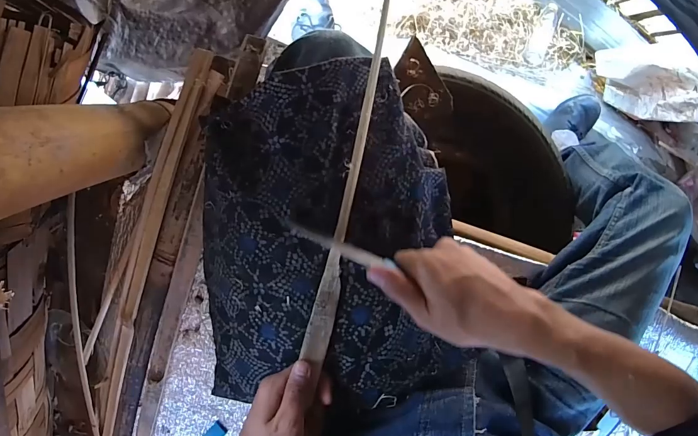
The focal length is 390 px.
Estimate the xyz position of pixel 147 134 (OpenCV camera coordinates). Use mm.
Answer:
(-207, -82, 351)

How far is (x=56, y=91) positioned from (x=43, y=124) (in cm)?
11.2

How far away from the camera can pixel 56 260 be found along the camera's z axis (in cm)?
46.9

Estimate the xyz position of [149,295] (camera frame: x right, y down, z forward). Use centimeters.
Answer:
(-25.7, 11.0, 45.3)

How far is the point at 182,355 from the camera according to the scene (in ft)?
1.621

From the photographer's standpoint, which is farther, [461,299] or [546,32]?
[546,32]

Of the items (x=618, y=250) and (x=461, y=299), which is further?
(x=618, y=250)

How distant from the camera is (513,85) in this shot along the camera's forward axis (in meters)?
0.902

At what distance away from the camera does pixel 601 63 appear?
0.858 m

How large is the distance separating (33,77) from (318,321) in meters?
0.333

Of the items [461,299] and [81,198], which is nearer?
[461,299]

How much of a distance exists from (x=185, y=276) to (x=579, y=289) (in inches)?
19.20

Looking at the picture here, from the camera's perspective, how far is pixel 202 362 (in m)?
0.498

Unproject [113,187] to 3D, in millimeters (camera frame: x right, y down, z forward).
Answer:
(-325, -34, 464)

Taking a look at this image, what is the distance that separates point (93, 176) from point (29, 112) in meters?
0.087

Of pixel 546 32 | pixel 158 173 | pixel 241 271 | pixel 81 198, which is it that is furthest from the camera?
pixel 546 32

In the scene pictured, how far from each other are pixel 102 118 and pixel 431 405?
390mm

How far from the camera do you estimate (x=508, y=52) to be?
90.6 cm

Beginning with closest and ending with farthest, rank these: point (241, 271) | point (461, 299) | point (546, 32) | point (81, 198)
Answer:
point (461, 299)
point (241, 271)
point (81, 198)
point (546, 32)

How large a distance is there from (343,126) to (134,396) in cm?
52.8

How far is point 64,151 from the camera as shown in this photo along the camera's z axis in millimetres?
226

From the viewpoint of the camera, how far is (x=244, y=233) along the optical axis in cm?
33.0

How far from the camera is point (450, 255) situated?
0.305 meters
